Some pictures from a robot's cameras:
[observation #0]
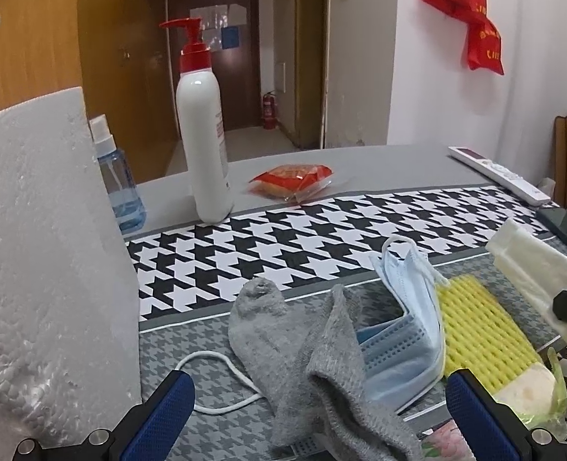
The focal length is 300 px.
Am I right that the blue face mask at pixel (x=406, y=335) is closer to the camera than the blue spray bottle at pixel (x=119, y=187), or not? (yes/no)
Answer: Yes
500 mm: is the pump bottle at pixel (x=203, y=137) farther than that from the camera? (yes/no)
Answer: No
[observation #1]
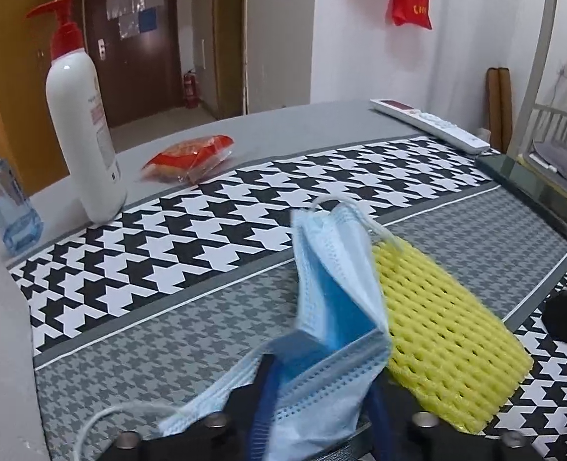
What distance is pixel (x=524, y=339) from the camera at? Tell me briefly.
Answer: Looks like 127 mm.
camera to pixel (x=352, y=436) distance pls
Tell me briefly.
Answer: 101 mm or so.
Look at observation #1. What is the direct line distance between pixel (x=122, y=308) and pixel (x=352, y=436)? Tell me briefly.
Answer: That's roughly 144 mm.
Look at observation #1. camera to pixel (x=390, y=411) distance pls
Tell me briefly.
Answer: Approximately 74 mm.
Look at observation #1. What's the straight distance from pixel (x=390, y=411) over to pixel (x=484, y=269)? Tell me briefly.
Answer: It comes to 147 mm.
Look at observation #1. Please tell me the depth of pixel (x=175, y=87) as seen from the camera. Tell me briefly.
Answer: Roughly 3198 mm.
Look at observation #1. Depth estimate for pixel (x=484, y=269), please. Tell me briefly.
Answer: It's 172 mm away.
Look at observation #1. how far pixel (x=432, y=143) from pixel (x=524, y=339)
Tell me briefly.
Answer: My estimate is 280 mm.
